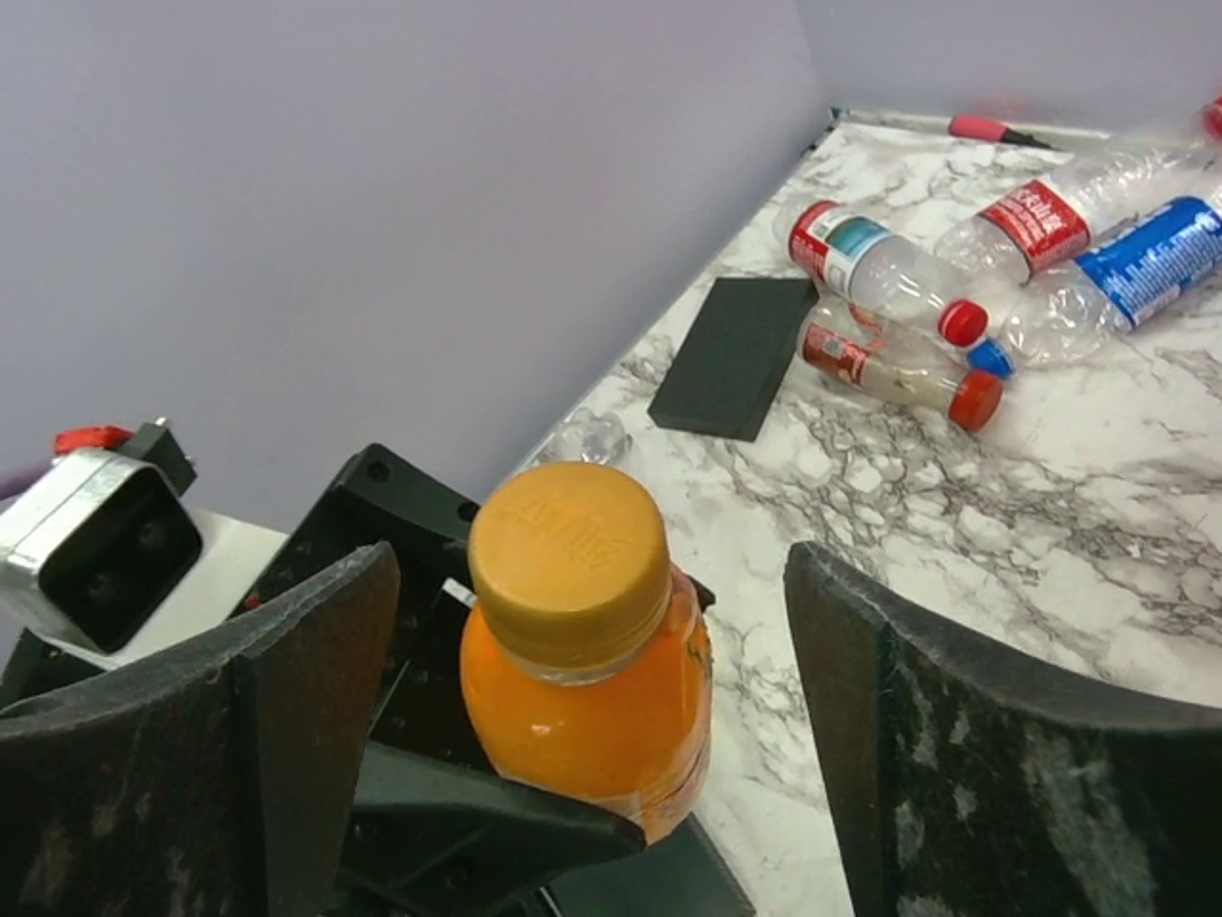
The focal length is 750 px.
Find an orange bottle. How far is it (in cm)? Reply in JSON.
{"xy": [587, 660], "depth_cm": 14.4}
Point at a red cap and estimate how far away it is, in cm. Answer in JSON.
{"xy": [974, 405], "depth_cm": 50.7}
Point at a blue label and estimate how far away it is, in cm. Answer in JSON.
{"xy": [1169, 253], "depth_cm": 48.6}
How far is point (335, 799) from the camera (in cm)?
11.9
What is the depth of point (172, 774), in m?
0.077
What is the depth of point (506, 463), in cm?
78.6
